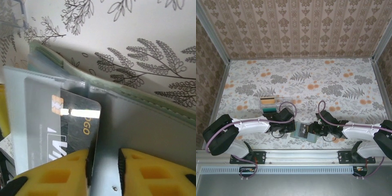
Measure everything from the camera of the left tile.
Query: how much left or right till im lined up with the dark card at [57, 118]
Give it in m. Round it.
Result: 0.03 to the left
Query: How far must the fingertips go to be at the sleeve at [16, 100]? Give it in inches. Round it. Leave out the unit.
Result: 3
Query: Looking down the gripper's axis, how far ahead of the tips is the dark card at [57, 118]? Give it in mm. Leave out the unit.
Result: 13
